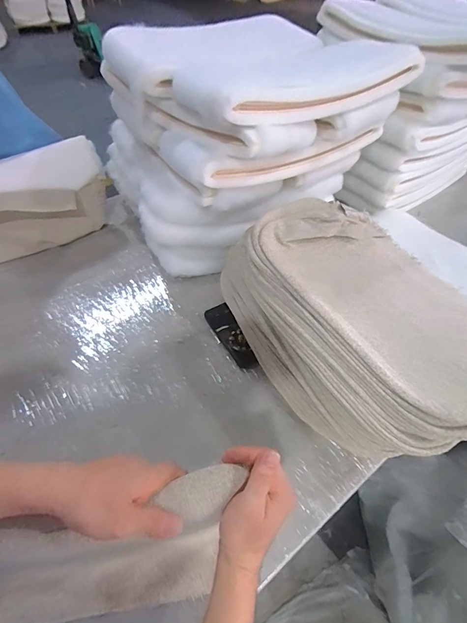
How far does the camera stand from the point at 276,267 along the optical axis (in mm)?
569

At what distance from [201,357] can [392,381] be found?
1.243ft

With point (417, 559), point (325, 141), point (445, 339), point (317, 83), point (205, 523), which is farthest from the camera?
point (417, 559)

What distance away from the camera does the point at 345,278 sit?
1.993 ft

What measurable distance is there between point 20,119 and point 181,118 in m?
0.42

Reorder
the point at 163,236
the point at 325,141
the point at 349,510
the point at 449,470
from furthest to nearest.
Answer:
the point at 349,510 → the point at 449,470 → the point at 163,236 → the point at 325,141

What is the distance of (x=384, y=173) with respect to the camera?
2.803 ft

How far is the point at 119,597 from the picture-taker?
47.2 centimetres

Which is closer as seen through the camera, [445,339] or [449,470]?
[445,339]

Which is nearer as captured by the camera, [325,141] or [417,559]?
[325,141]

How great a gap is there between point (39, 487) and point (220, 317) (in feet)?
1.63

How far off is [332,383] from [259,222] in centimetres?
31.0

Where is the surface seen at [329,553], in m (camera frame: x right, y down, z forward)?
(0.316, 0.797, 1.115)

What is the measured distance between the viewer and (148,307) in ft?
2.61

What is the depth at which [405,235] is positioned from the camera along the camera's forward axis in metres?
0.82

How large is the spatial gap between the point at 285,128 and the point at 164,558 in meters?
0.69

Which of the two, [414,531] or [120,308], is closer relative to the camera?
[120,308]

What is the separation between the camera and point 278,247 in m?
0.61

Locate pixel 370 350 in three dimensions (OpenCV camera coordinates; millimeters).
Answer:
(206, 59, 508)

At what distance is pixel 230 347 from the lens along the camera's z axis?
2.383 ft

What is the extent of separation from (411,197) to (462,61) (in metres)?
0.37

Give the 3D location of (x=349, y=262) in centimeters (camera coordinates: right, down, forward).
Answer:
(21.3, -9.0, 62.3)

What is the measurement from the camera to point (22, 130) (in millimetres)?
808
